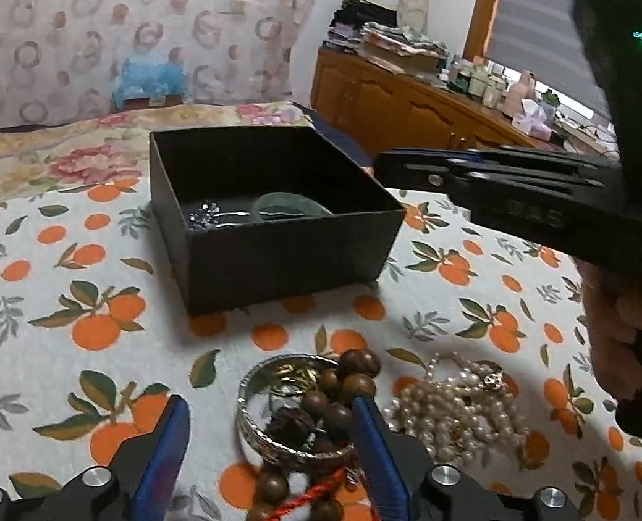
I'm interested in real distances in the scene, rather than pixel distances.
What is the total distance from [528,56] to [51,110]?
94.09 inches

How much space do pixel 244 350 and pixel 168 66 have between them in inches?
78.81

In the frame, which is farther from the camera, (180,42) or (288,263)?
(180,42)

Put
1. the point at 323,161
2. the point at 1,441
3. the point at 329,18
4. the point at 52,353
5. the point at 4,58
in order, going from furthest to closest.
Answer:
the point at 329,18
the point at 4,58
the point at 323,161
the point at 52,353
the point at 1,441

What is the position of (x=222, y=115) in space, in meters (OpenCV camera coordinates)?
(-0.342, -0.536, 1.281)

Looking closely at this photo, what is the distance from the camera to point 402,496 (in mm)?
68

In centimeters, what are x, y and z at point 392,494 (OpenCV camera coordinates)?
(1.7, 5.1, 7.2)

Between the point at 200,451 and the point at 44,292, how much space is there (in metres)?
0.13

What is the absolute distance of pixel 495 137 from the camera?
4.235 ft

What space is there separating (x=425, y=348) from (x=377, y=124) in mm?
1783

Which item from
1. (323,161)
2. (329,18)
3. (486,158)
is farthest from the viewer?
(329,18)

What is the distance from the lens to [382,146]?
182.8 centimetres

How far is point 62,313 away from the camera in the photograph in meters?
0.17

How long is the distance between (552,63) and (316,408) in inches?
76.95

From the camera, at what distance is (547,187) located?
0.383ft

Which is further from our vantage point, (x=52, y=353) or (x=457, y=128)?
(x=457, y=128)

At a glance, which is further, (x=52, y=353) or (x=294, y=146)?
(x=294, y=146)

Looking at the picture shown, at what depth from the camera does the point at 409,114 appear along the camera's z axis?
5.321 ft

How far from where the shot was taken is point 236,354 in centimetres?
18.1

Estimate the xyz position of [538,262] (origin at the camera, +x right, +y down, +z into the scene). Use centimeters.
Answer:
(22.5, -0.5, 34.6)

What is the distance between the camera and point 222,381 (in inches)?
6.57

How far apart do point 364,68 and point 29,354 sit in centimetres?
202.0

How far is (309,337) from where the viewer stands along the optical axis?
201 mm
